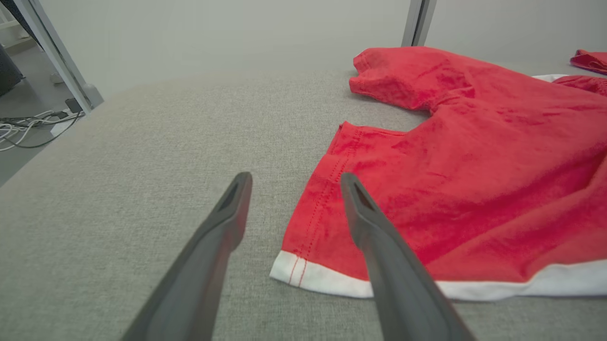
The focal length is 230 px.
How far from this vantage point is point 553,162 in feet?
0.491

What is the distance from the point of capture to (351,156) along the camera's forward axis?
186 millimetres

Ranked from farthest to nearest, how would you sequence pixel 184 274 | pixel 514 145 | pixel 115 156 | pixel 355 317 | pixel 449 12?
pixel 449 12, pixel 115 156, pixel 514 145, pixel 355 317, pixel 184 274

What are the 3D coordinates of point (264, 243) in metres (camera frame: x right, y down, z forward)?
(-0.025, 0.052, 0.152)

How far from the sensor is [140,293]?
0.133 meters

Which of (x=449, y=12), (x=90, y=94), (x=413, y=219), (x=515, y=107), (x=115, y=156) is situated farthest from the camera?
(x=90, y=94)

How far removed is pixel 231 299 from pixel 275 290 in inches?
1.00

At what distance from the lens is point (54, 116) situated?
103.8cm

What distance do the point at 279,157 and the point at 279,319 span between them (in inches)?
4.90

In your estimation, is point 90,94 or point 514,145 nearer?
point 514,145

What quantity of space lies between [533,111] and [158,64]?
841 mm

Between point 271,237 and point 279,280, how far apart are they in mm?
28

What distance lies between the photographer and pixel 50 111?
1.127 meters

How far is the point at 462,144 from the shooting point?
0.565 ft

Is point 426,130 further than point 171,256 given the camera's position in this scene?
Yes

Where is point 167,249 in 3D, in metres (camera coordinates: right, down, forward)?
(-0.090, 0.057, 0.152)

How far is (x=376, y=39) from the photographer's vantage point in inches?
24.75

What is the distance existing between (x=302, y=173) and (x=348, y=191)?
103 mm

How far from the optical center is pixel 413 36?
2.090 ft

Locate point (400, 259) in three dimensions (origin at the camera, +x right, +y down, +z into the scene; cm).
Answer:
(2.7, 2.7, 6.4)

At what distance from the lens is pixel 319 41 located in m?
0.635

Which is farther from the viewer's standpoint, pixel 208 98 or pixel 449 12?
pixel 449 12

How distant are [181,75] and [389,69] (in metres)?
0.674
